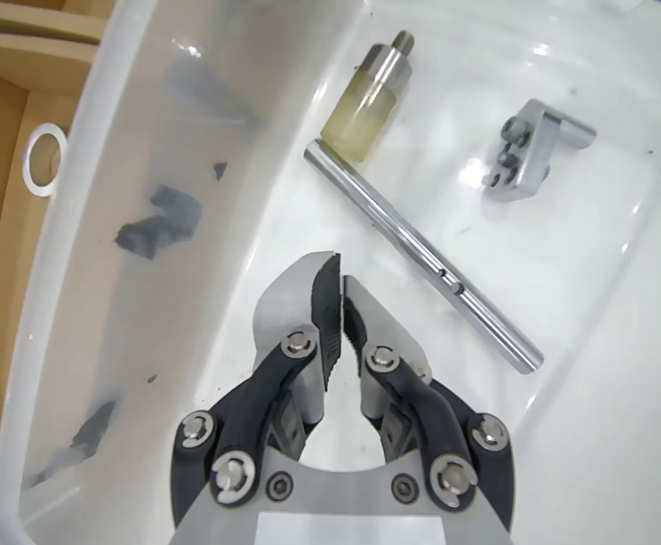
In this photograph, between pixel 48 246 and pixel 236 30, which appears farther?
pixel 236 30

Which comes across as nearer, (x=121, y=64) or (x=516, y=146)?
(x=121, y=64)

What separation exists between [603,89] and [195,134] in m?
0.183

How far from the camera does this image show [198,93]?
0.104 metres

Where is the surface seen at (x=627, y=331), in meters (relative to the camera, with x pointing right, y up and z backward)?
(0.141, -0.028, -0.129)

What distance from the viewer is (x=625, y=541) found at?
129mm

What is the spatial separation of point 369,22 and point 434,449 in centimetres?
19.1

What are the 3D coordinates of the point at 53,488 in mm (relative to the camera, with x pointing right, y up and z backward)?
(-113, -88, -110)

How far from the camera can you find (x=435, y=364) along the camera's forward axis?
5.90 inches

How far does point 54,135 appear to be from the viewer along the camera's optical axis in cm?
18.7

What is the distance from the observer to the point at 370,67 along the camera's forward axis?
0.434 feet

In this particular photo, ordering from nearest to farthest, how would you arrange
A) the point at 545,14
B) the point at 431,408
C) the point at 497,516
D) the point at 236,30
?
1. the point at 497,516
2. the point at 431,408
3. the point at 236,30
4. the point at 545,14

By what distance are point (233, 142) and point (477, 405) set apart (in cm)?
17.1

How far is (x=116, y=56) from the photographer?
78 mm

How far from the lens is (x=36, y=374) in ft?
0.299

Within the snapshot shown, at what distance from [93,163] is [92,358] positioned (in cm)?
7.2

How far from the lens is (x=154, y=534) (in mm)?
191
